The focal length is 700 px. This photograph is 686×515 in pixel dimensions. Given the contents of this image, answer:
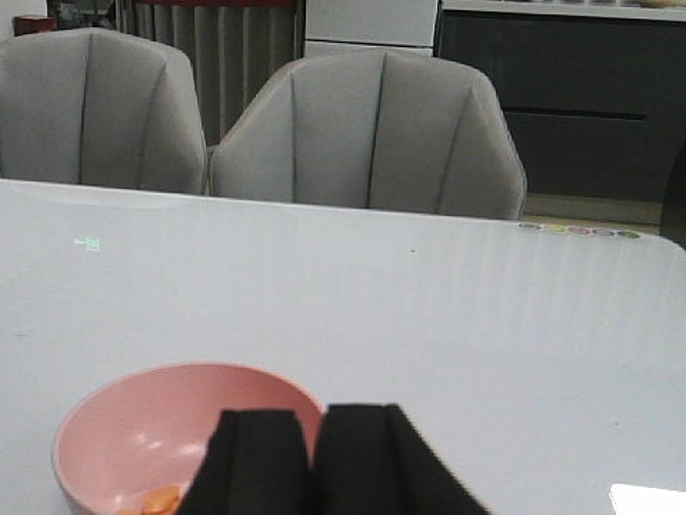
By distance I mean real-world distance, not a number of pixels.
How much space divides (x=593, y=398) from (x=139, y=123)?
888mm

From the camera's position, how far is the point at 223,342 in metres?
0.555

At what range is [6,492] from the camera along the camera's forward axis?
0.380m

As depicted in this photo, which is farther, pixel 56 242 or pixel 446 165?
pixel 446 165

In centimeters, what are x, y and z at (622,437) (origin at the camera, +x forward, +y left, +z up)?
(47.8, -18.5, -11.9)

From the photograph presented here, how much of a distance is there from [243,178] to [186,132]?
0.116 m

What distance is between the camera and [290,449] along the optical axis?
3.94 inches

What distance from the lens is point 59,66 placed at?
1.186 metres

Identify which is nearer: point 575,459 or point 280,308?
point 575,459

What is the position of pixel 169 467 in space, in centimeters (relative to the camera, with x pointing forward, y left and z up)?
(39.4, 9.9, -11.9)

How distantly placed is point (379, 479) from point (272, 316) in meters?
0.510

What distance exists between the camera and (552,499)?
1.360 ft

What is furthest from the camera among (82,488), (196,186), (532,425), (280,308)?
(196,186)

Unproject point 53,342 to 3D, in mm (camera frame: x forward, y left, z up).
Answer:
(536, 226, -66)

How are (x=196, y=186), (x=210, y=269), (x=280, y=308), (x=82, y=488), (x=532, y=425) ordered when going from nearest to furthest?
(x=82, y=488) < (x=532, y=425) < (x=280, y=308) < (x=210, y=269) < (x=196, y=186)

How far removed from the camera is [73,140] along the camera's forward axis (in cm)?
120.2

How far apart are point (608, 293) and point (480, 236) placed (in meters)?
0.171

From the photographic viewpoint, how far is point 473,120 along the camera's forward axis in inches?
43.34

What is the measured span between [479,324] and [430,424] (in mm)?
165

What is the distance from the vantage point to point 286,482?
3.64 inches

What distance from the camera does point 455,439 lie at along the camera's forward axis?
46.0 centimetres

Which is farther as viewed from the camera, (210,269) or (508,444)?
(210,269)

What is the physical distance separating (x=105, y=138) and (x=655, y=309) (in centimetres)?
90.3
